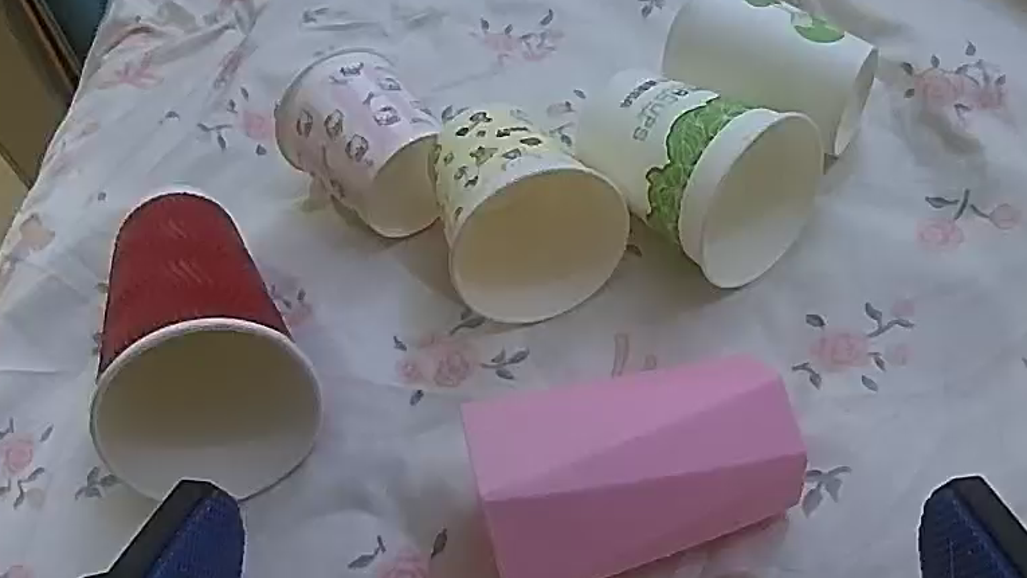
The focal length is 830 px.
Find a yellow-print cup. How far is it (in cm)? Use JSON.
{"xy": [528, 226], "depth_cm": 29.9}
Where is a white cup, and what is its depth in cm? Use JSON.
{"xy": [776, 51], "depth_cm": 32.8}
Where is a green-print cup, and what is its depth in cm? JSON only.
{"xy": [722, 186], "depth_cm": 28.1}
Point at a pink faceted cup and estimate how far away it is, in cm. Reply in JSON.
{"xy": [635, 475], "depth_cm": 22.1}
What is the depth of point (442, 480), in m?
0.287
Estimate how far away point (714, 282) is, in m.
0.307
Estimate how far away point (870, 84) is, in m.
0.358
